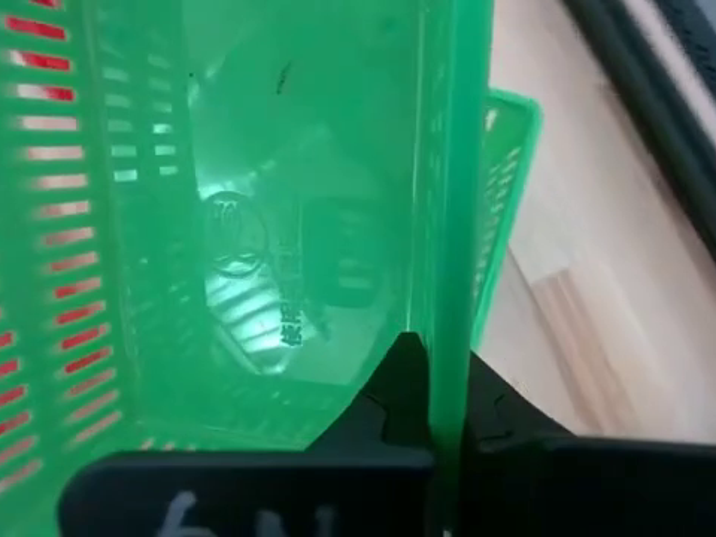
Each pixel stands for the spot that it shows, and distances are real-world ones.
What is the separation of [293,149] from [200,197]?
0.042 m

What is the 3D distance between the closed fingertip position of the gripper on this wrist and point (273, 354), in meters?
0.099

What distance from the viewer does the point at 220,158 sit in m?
0.183

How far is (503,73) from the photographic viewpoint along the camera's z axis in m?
0.295

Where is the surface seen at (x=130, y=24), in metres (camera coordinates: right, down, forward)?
(-0.083, -0.089, 0.177)

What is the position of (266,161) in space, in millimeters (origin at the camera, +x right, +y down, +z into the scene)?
(-34, -39, 179)

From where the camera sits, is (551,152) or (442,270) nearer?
(442,270)

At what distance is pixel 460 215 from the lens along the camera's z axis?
2.54 inches

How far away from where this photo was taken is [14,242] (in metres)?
0.156

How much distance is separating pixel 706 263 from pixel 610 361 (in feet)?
0.258

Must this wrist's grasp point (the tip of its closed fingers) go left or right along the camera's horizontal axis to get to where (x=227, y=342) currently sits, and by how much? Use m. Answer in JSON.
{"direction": "left", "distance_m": 0.065}

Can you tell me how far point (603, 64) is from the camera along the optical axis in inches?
11.21

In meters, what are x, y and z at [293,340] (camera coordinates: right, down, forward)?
(-0.026, 0.029, 0.193)

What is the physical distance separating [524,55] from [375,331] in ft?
0.704

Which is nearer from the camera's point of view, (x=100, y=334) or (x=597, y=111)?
(x=100, y=334)

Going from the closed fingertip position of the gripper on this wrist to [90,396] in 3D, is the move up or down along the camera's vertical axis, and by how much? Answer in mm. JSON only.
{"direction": "down", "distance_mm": 30}

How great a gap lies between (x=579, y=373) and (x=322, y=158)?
185 millimetres

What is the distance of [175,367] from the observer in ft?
0.664

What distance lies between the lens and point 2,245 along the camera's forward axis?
152 mm

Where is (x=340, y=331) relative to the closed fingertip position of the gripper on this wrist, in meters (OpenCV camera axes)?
(-0.019, 0.006, 0.079)

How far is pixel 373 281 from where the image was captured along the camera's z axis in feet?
0.594

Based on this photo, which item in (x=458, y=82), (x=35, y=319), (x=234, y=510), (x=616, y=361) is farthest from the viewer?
(x=616, y=361)

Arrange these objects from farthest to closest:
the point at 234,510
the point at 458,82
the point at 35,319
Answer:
the point at 35,319
the point at 458,82
the point at 234,510

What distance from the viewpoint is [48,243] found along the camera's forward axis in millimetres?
167

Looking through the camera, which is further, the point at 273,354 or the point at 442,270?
the point at 273,354
